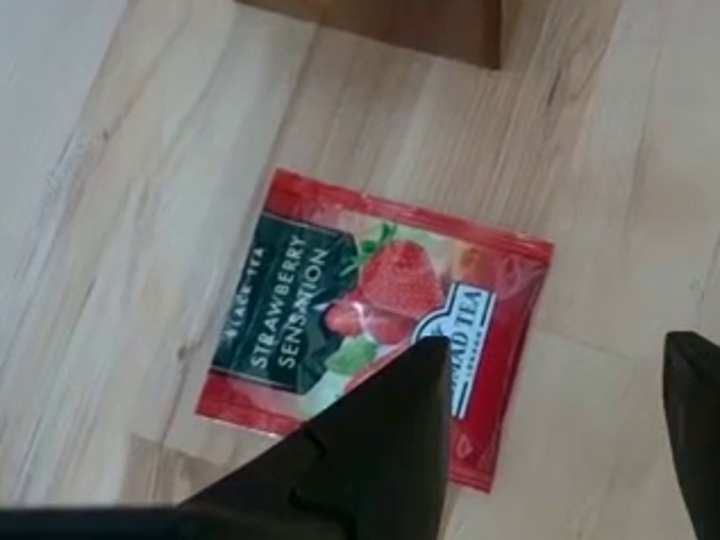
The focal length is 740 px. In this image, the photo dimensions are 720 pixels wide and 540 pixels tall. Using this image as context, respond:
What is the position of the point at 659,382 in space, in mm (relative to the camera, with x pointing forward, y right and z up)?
(179, 76, -29)

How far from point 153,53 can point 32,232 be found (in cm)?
5.8

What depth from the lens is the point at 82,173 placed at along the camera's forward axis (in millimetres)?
214

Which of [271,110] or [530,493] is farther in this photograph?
[271,110]

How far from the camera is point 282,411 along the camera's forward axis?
19.4 centimetres

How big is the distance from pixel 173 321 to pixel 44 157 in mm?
58

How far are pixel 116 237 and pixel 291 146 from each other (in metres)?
0.052

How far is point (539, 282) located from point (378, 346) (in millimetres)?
44

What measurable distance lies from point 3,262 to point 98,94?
0.051 metres

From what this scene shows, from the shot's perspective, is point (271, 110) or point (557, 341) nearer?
point (557, 341)

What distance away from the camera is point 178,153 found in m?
0.210

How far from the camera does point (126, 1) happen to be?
21.7 cm

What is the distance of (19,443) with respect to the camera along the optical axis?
0.685 ft

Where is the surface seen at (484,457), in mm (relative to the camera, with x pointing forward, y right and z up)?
(183, 32, -47)

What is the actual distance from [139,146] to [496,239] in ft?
0.328

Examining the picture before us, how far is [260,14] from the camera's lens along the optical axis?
8.24 inches

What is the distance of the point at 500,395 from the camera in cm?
18.4

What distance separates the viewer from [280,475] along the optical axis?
0.068 meters

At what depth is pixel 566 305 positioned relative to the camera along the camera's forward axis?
185mm

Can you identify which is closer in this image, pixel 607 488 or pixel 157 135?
pixel 607 488

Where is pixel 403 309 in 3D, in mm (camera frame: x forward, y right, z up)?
(190, 12, -10)
